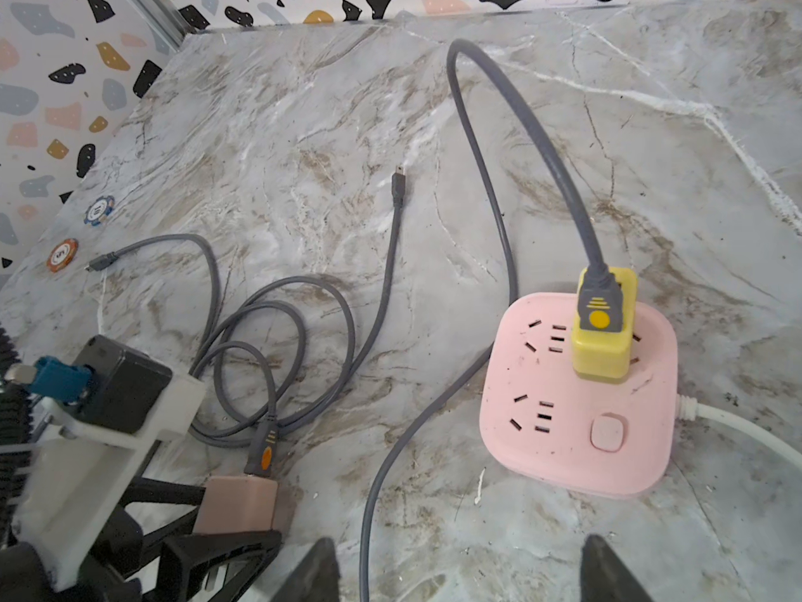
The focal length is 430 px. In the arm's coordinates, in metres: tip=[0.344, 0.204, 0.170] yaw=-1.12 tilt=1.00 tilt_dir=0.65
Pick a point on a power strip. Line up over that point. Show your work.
Power strip: at (558, 453)
Where the gripper would land: (548, 567)
Gap right in the picture ≈ 0.014 m
Gap up in the picture ≈ 0.047 m
Picture right, in the arm's axes = (cos(yaw), sin(yaw)) = (cos(-1.12), sin(-1.12)) = (0.436, -0.900)
Picture up, in the arm's axes = (-sin(yaw), cos(yaw)) = (0.900, 0.436)
Move = gap right × picture right + gap up × picture up = 0.014 × (0.436, -0.900) + 0.047 × (0.900, 0.436) = (0.048, 0.008) m
Goal = tip + move = (0.344, 0.204) + (0.048, 0.008) = (0.392, 0.212) m
Length of the move = √(0.048² + 0.008²) = 0.049 m
Lined up to begin with (within 0.02 m)? 0.049 ≥ 0.02, so no
